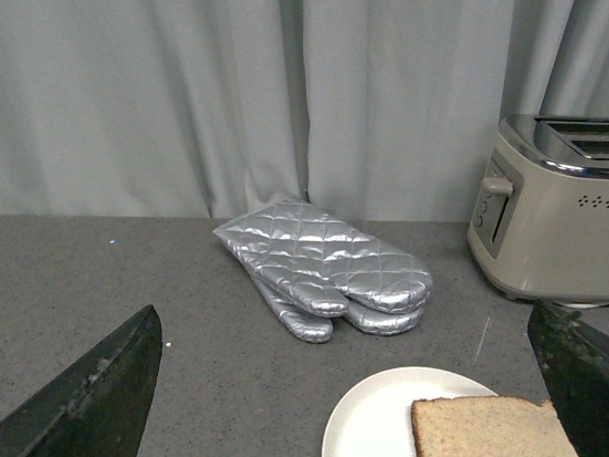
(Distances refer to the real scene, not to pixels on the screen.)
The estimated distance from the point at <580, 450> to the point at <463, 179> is six hundred three millimetres.
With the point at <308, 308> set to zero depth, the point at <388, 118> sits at one hundred fifty-one millimetres.
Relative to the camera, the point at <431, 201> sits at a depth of six hundred seventy-four millimetres.
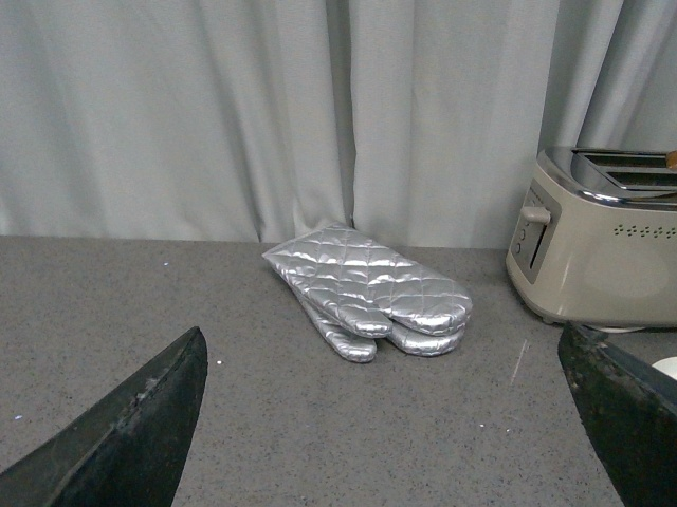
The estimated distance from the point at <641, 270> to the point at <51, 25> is seven hundred fifty-nine millimetres.
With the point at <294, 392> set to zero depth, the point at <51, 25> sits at eighty-four millimetres.
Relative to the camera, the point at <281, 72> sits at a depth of five hundred forty-three millimetres.
